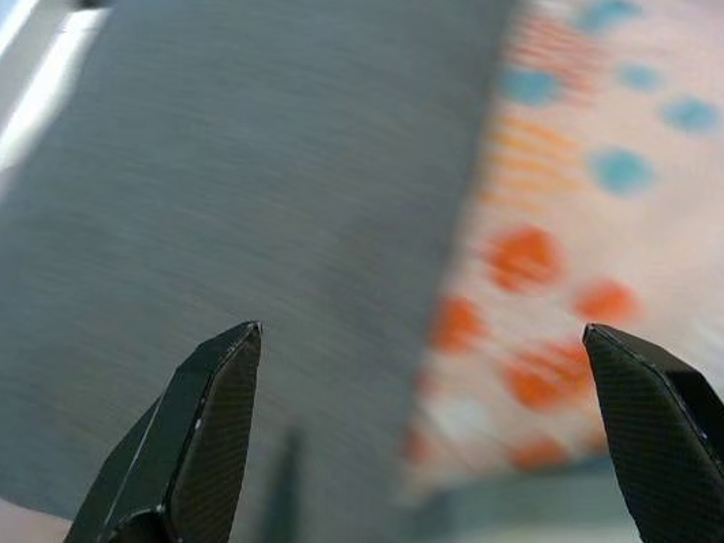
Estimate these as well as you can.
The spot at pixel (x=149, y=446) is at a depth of 7.6 centimetres.
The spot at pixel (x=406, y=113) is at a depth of 19.8 centimetres.
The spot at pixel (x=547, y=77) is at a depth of 28.9 centimetres.
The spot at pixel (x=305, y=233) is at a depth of 18.6 centimetres.
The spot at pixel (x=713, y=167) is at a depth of 24.6 centimetres.
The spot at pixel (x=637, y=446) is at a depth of 9.3 centimetres.
